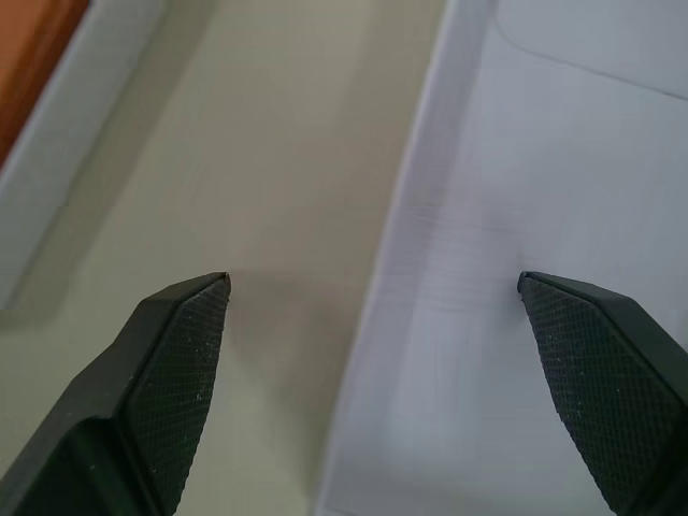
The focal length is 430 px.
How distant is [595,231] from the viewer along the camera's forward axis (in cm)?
10.9

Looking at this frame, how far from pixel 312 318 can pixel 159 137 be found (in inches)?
2.40

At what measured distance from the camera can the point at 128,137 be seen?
0.107 metres

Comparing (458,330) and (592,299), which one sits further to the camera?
(458,330)

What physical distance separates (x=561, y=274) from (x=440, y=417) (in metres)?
0.048

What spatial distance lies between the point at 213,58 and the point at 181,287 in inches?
2.51

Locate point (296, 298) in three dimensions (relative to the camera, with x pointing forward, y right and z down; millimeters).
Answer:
(104, -10, 10)

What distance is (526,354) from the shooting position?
0.350ft

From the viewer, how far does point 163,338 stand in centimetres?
6.6

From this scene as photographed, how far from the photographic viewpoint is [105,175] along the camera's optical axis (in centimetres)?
10.7

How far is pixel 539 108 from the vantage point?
0.112m

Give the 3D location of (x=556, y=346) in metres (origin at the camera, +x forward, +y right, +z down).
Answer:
(0.087, 0.045, 0.018)

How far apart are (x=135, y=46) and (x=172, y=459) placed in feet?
0.324

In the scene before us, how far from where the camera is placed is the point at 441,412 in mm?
106

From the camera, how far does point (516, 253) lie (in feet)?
0.354

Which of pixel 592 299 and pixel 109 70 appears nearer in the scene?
pixel 592 299

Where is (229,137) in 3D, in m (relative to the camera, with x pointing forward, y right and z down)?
(0.110, -0.028, -0.031)

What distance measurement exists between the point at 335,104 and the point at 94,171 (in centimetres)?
6.4

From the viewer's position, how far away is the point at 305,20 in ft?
0.372

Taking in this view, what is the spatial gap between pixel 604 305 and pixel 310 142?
7.5cm
